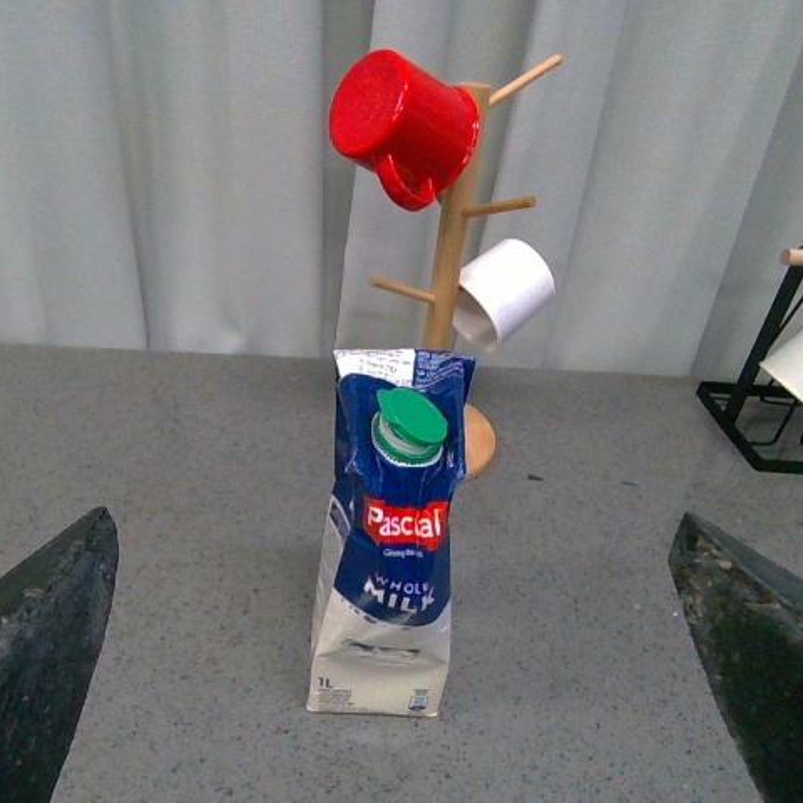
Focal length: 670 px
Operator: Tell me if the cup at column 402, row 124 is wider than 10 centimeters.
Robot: Nope.
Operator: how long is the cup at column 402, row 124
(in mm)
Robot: 92 millimeters.
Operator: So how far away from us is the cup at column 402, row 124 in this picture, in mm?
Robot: 385 millimeters.
